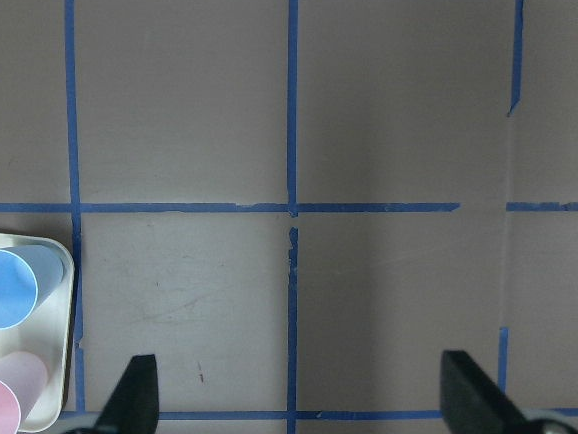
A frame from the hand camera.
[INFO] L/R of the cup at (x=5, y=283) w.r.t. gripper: left
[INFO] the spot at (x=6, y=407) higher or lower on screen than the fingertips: lower
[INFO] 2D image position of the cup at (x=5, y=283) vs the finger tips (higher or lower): higher
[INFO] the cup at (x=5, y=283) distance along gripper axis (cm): 32
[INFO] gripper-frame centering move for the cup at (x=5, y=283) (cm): left: 28, down: 7
